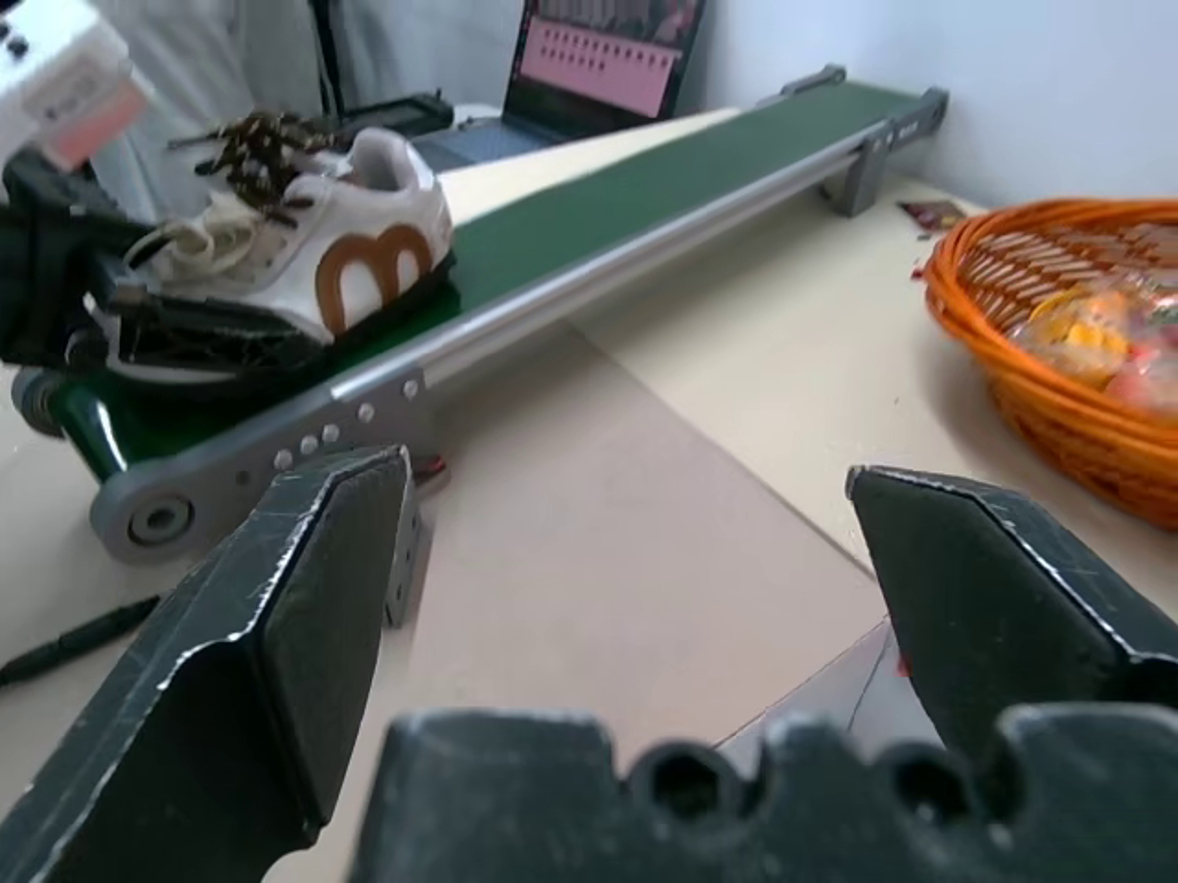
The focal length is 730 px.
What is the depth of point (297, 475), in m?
0.078
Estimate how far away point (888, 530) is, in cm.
9.6
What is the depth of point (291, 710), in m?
0.062
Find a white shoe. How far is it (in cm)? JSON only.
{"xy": [321, 256], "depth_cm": 29.2}
